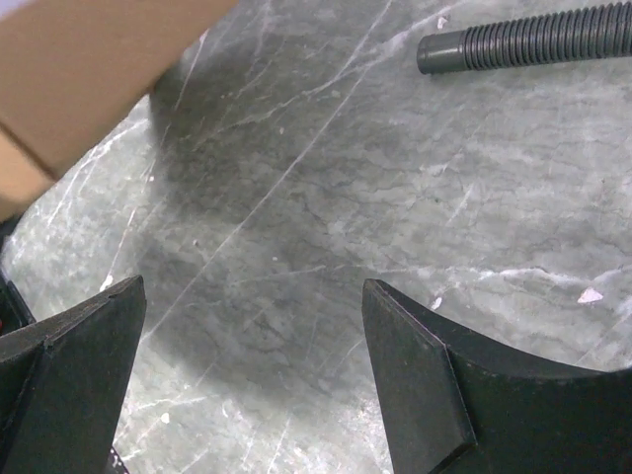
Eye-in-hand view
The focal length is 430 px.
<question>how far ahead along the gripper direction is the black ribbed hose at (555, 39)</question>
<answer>14.3 centimeters</answer>
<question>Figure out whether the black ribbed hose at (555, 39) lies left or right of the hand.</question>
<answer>right</answer>
